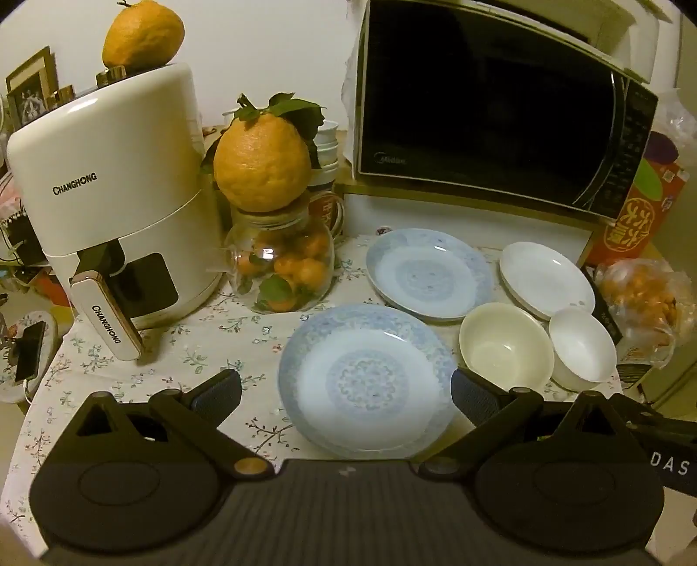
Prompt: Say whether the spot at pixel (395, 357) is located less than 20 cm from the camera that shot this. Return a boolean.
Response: False

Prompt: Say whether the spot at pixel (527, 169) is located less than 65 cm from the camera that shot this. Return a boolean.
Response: True

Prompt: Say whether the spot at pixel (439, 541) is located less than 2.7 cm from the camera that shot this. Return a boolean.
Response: False

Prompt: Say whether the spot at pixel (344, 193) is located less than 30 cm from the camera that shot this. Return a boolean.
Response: False

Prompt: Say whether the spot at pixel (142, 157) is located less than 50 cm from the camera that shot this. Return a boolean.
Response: True

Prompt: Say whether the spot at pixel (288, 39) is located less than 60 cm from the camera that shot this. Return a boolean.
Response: True

